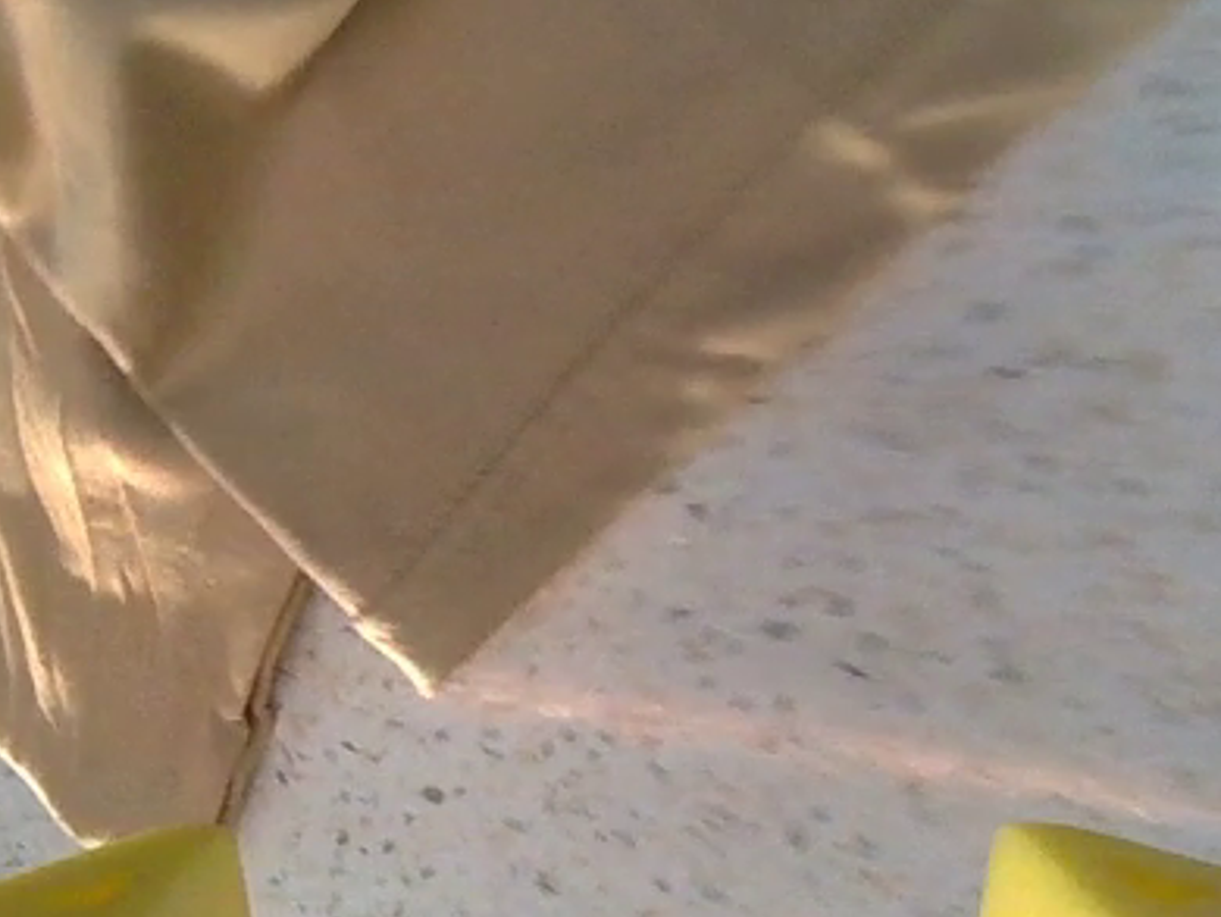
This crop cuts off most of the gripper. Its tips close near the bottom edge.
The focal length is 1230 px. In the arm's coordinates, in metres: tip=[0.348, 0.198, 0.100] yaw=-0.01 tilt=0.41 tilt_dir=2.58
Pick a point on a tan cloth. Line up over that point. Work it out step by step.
Tan cloth: pixel (92, 258)
Spot straight below the gripper: (822, 532)
Gap right in the picture ≈ -0.121 m
Gap up in the picture ≈ 0.036 m
Picture right, in the arm's axes = (cos(yaw), sin(yaw)) = (cos(-0.01), sin(-0.01)) = (1.000, -0.010)
Picture up, in the arm's axes = (-sin(yaw), cos(yaw)) = (0.010, 1.000)
Move = gap right × picture right + gap up × picture up = -0.121 × (1.000, -0.010) + 0.036 × (0.010, 1.000) = (-0.121, 0.037) m
New position = tip + move = (0.348, 0.198) + (-0.121, 0.037) = (0.227, 0.235) m
Distance to move = √((-0.121)² + 0.037²) = 0.127 m
Lined up before the move (within 0.02 m)? 0.127 ≥ 0.02, so no
